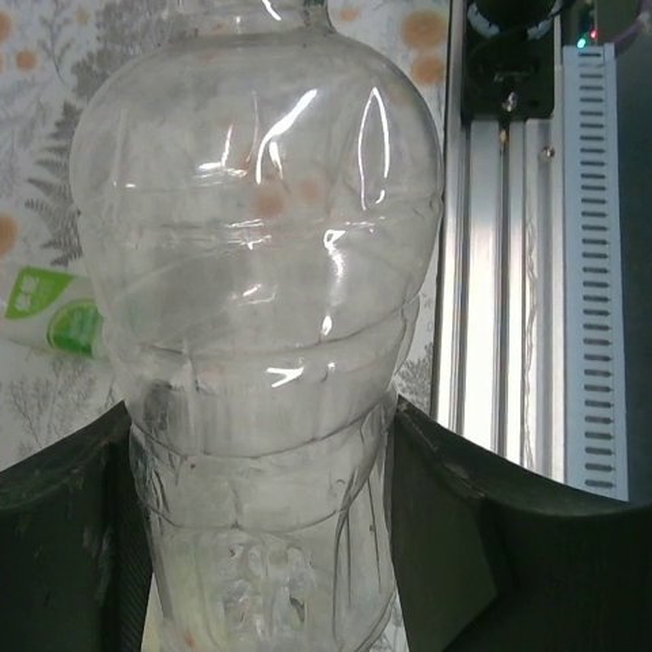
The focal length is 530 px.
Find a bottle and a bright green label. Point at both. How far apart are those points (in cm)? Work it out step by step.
Bottle: at (41, 309), depth ≈ 37.4 cm
Bright green label: at (74, 326), depth ≈ 36.9 cm
Difference across the image ≈ 2.8 cm
Depth difference = 37.4 - 36.9 = 0.5 cm
Distance = √(difference across the image² + depth difference²) = √(2.8² + 0.5²) = 2.8 cm
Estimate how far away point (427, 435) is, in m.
0.101
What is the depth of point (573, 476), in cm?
36.5
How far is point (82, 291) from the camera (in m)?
0.376
